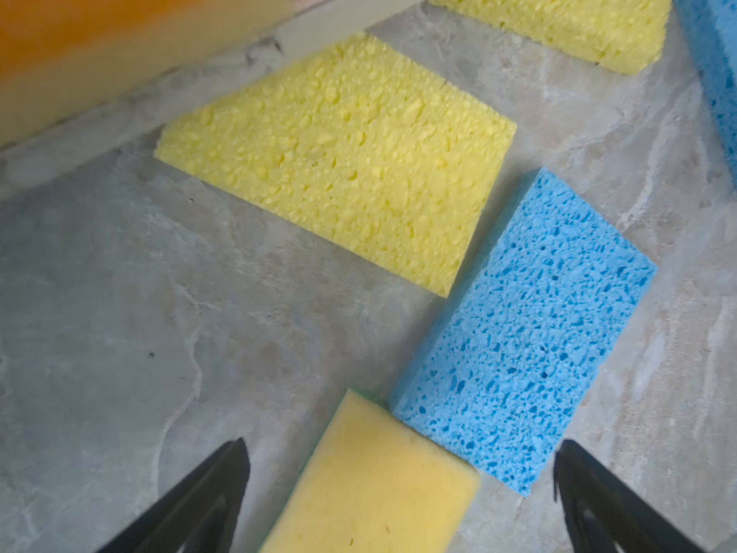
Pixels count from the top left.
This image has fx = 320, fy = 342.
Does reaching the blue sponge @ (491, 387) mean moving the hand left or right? right
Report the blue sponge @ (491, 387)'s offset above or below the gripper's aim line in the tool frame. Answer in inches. down by 0.9 inches
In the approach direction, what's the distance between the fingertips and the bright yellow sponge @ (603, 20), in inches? 4.4 inches
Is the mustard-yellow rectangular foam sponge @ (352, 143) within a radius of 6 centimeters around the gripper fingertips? no
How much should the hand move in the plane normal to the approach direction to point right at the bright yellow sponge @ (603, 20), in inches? right by 3.5 inches, up by 4.6 inches
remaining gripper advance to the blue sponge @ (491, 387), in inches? 1.8 inches
